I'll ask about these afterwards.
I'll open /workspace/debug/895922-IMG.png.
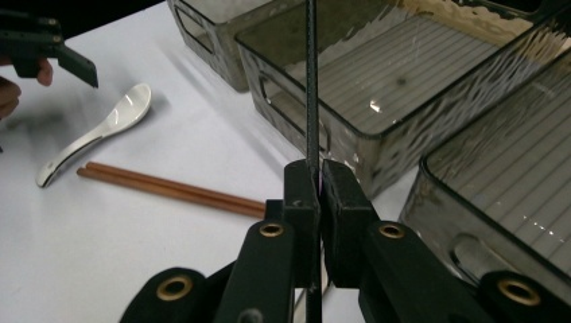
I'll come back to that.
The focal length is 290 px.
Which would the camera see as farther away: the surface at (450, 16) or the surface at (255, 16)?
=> The surface at (450, 16).
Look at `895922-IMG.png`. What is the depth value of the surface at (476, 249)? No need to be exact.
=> Roughly 134 mm.
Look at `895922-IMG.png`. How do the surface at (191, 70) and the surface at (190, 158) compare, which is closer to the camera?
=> The surface at (190, 158).
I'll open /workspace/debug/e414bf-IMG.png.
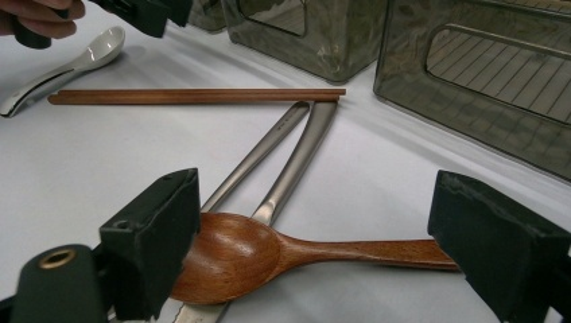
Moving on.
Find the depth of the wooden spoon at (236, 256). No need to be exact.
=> Roughly 125 mm.
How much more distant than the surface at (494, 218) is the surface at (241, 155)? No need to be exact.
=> Roughly 122 mm.
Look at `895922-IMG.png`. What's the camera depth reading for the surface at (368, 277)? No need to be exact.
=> Roughly 71 mm.
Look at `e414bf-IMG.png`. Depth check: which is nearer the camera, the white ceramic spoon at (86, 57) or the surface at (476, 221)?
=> The surface at (476, 221).
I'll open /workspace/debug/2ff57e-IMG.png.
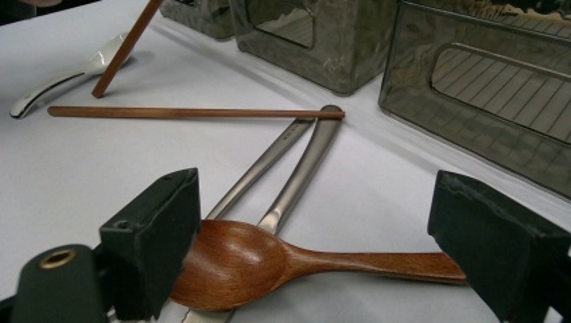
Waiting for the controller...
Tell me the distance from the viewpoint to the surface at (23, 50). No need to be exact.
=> Roughly 362 mm.
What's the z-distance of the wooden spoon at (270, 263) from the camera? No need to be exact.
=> Roughly 129 mm.
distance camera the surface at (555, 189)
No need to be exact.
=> Roughly 158 mm.
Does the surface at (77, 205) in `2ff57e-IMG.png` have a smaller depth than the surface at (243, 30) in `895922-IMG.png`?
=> Yes.
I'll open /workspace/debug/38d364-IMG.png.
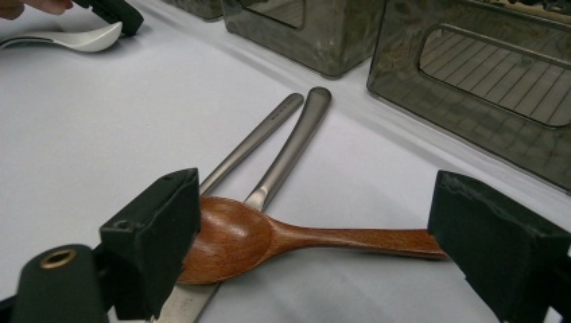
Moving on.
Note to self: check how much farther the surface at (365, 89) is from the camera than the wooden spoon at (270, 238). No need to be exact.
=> Roughly 98 mm.
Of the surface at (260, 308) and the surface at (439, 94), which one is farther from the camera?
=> The surface at (439, 94).
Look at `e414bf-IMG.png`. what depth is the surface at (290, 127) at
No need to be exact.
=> Roughly 202 mm.
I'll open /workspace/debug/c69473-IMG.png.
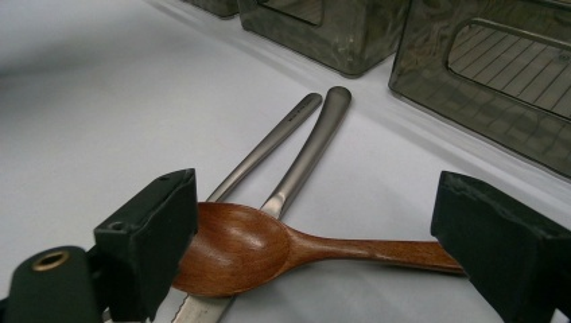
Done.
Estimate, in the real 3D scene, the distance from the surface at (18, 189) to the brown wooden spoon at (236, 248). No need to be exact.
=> Roughly 153 mm.
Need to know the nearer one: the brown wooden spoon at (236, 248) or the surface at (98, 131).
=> The brown wooden spoon at (236, 248).
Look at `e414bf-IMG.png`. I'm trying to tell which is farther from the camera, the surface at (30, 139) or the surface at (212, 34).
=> The surface at (212, 34).
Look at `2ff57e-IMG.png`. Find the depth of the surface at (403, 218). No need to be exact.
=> Roughly 157 mm.
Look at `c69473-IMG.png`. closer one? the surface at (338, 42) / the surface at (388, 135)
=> The surface at (388, 135).
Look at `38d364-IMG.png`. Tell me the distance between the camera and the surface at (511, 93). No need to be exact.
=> Roughly 215 mm.
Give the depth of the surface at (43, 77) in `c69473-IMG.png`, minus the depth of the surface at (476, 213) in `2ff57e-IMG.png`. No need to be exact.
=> 189 mm.
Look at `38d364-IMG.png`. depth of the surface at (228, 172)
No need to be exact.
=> Roughly 174 mm.
